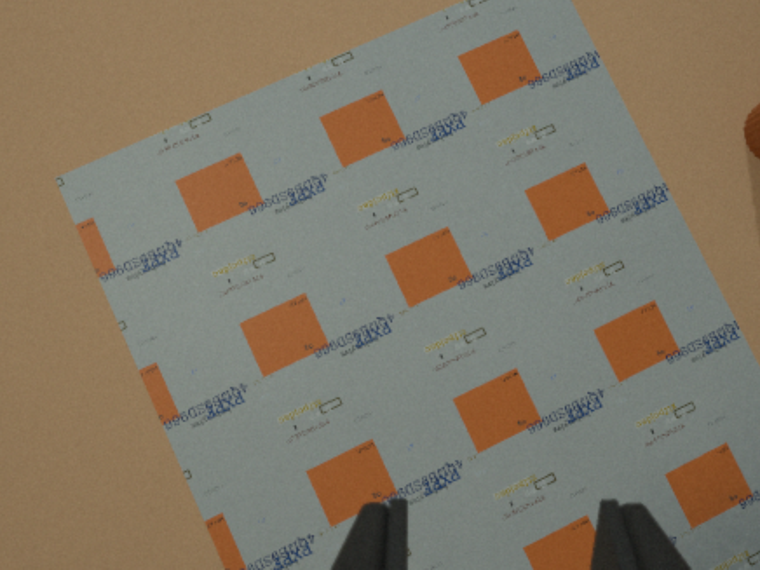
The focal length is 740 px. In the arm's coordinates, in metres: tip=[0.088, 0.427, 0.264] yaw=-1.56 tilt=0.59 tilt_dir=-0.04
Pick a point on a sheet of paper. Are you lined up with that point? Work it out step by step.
Sheet of paper: at (443, 311)
Going straight down, the gripper lands at: (435, 414)
Offset right in the picture ~ 0.003 m
Offset up in the picture ~ 0.039 m
Picture right, in the arm's axes = (cos(yaw), sin(yaw)) = (cos(-1.56), sin(-1.56)) = (0.011, -1.000)
Picture up, in the arm's axes = (-sin(yaw), cos(yaw)) = (1.000, 0.011)
Move = offset right * picture right + offset up * picture up = 0.003 * (0.011, -1.000) + 0.039 * (1.000, 0.011) = (0.039, -0.003) m
Goal = tip + move = (0.088, 0.427) + (0.039, -0.003) = (0.127, 0.424) m
Length of the move = sqrt(0.039**2 + (-0.003)**2) = 0.039 m
Lined up (within 0.02 m)? 0.039 >= 0.02, so no
